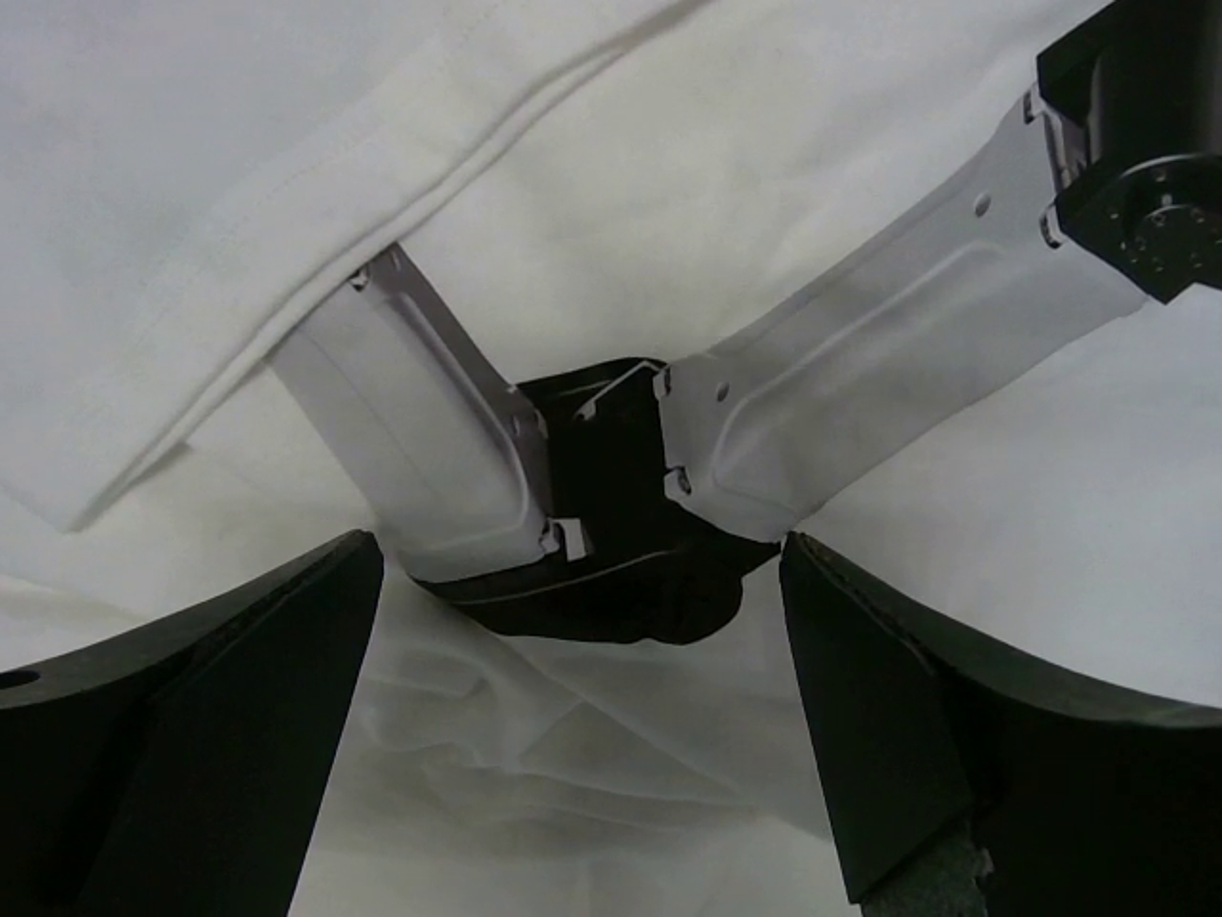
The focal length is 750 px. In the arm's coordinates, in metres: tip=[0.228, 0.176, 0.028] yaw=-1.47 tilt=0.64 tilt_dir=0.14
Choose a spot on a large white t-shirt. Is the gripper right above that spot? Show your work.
Large white t-shirt: at (289, 153)
Where the gripper would land: (583, 536)
Error right in the image ≈ -0.057 m
Error up in the image ≈ 0.076 m
Image right, in the arm's axes = (cos(yaw), sin(yaw)) = (cos(-1.47), sin(-1.47)) = (0.101, -0.995)
Image up, in the arm's axes = (-sin(yaw), cos(yaw)) = (0.995, 0.101)
Move = error right × image right + error up × image up = -0.057 × (0.101, -0.995) + 0.076 × (0.995, 0.101) = (0.070, 0.064) m
Goal = tip + move = (0.228, 0.176) + (0.070, 0.064) = (0.298, 0.240) m
Length of the move = √(0.070² + 0.064²) = 0.095 m
Lined up (within 0.02 m)? 0.095 ≥ 0.02, so no
